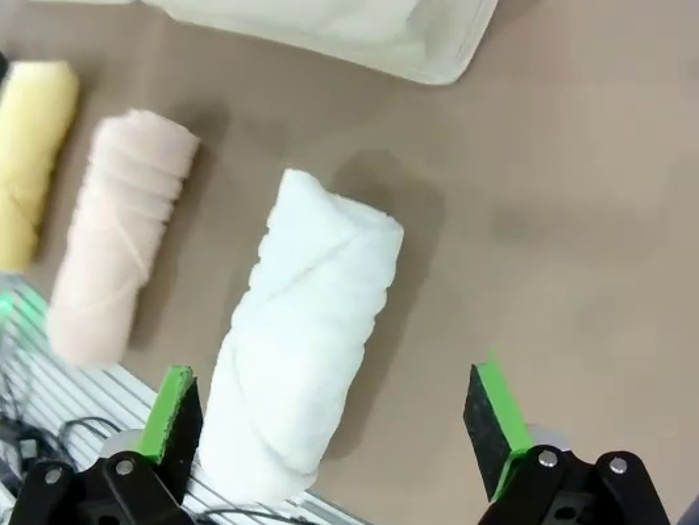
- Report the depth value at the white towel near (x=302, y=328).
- 10.5 inches
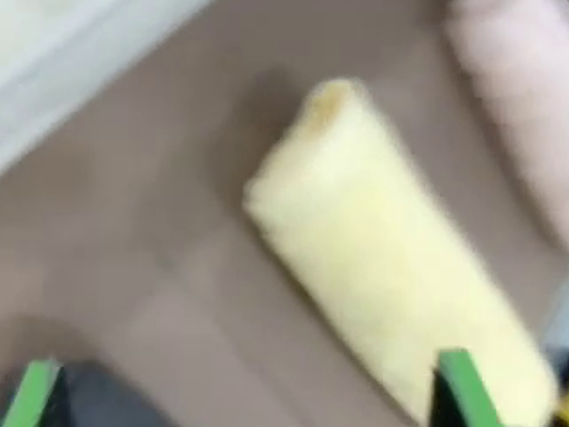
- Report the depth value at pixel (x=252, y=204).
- 12.5 inches
